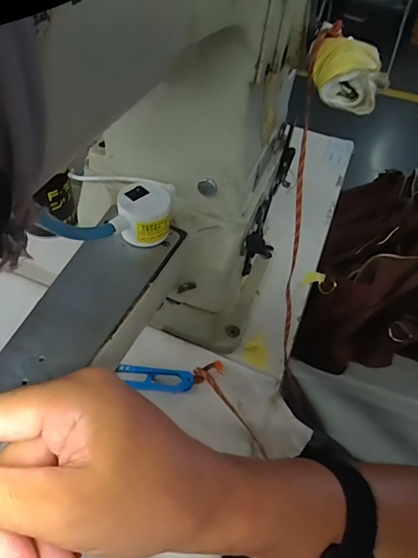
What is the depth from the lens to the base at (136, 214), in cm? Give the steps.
Opposite edges: (140, 181), (140, 247)
Actual span across the view ~ 4.7 cm
Span in pixels = 247 - 181 = 66 px
Focal length ~ 410 px
Depth = focal length * actual span / span in pixels = 410 * 4.7 / 66 = 29.2 cm
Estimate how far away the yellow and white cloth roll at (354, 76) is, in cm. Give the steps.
Opposite edges: (350, 36), (350, 113)
Actual span across the view ~ 4.4 cm
Span in pixels = 113 - 36 = 77 px
Depth = focal length * actual span / span in pixels = 410 * 4.4 / 77 = 23.4 cm
